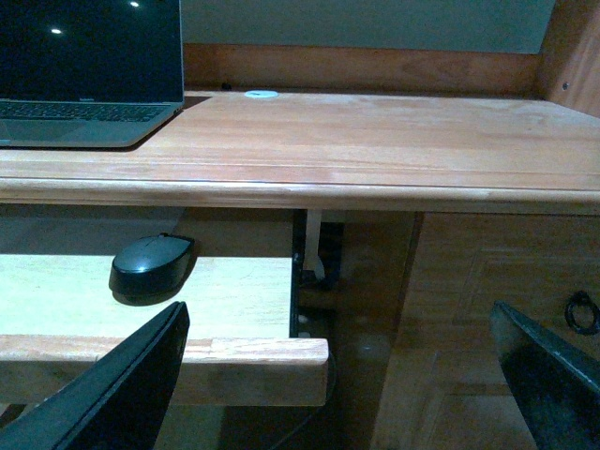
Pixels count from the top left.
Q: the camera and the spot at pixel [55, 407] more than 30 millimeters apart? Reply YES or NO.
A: YES.
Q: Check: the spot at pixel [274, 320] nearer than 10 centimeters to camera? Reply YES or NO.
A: NO.
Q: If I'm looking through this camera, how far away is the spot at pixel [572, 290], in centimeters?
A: 40.1 centimeters from the camera.
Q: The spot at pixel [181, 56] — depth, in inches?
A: It's 22.3 inches away.
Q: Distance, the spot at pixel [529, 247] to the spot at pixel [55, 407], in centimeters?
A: Somewhere around 41.1 centimeters.
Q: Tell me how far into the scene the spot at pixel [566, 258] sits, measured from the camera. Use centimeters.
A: About 37.8 centimeters from the camera.
